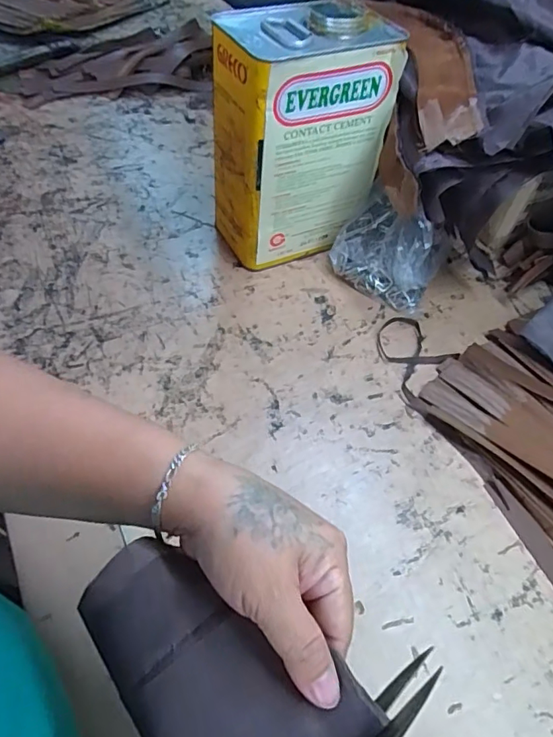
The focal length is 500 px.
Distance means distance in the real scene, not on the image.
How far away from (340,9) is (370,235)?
212 millimetres

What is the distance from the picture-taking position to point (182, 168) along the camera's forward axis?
2.194 feet

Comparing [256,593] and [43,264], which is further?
[43,264]

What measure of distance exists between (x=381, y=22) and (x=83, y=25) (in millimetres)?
748

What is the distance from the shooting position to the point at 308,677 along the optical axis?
0.731ft

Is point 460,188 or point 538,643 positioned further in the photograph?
point 460,188

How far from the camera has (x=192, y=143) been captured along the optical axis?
2.307 feet

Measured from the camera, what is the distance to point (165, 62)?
2.559 ft

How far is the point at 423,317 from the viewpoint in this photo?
53.8 cm

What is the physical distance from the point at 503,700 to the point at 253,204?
1.439 ft

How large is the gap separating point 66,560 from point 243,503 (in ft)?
0.68

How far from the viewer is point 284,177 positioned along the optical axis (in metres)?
0.47

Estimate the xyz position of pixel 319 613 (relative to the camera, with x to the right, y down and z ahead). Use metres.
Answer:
(0.019, 0.110, 0.237)

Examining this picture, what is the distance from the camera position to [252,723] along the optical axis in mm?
222

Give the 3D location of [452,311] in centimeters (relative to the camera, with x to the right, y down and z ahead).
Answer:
(19.1, -6.4, 54.7)

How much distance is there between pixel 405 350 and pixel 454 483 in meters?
0.14

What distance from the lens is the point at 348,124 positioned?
462mm

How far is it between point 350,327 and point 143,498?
0.33 meters

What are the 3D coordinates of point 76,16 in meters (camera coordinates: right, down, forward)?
(-0.389, -0.684, 0.914)

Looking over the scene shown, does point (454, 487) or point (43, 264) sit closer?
point (454, 487)

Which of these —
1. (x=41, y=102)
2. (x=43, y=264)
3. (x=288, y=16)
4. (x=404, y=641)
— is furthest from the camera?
(x=41, y=102)

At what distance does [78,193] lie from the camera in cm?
61.6

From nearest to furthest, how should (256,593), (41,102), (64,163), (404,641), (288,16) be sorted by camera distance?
(256,593) → (404,641) → (288,16) → (64,163) → (41,102)
